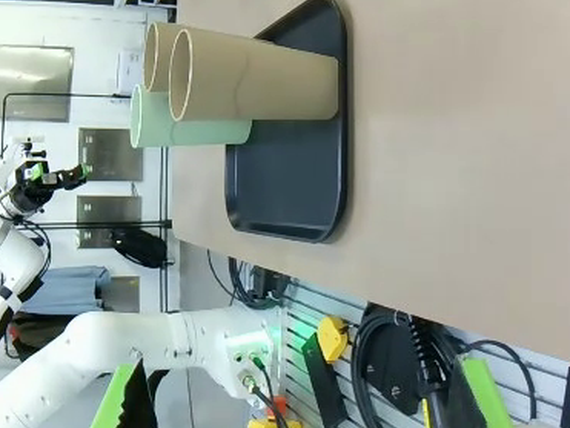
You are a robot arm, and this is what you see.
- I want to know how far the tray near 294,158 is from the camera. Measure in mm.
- 641 millimetres
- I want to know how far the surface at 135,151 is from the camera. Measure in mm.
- 4353 millimetres
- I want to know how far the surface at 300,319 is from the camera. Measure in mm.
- 962 millimetres
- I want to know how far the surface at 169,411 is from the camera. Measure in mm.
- 4368 millimetres
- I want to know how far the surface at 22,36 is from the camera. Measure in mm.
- 3981 millimetres
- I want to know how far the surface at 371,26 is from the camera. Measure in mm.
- 495 millimetres
